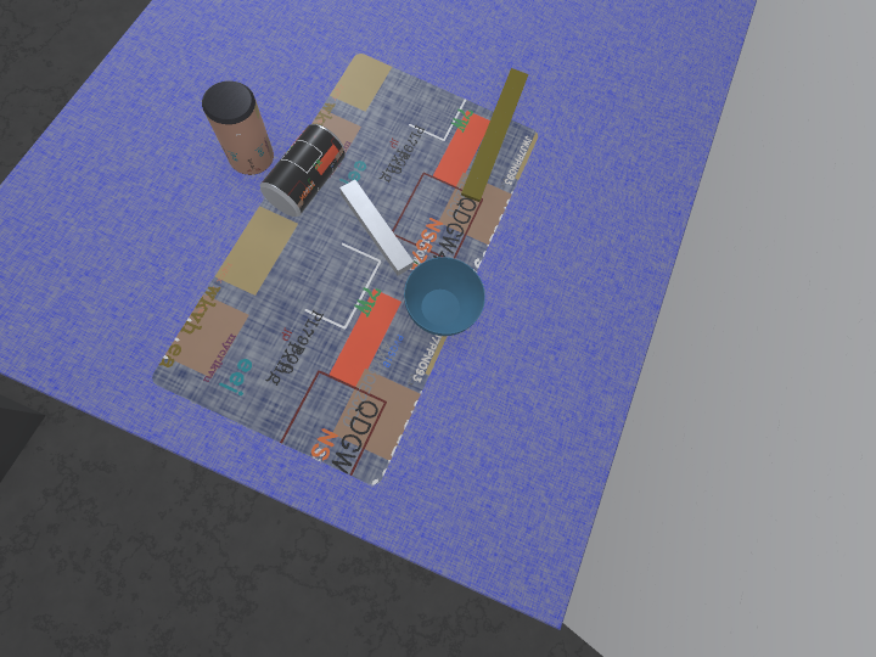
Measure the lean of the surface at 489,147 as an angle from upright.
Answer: about 90°
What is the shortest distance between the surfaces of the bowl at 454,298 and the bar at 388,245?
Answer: about 27 mm
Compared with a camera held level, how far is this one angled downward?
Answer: about 73°
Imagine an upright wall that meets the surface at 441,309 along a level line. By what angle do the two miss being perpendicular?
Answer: about 0°
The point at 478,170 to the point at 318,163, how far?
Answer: about 245 mm
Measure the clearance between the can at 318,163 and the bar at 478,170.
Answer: about 181 mm
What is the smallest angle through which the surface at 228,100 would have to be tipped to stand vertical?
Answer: about 90°
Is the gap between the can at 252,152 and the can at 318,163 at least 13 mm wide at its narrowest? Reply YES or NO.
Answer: YES
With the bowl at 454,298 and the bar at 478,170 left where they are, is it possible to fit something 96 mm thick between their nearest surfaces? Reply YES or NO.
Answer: YES
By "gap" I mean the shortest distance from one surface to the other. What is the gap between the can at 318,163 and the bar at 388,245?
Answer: about 21 mm
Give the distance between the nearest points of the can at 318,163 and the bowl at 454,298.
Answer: about 183 mm
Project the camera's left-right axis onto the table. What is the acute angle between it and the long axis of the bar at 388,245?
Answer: about 55°
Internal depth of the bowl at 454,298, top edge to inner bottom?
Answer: about 53 mm
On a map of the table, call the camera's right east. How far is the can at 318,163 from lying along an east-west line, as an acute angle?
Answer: about 60°
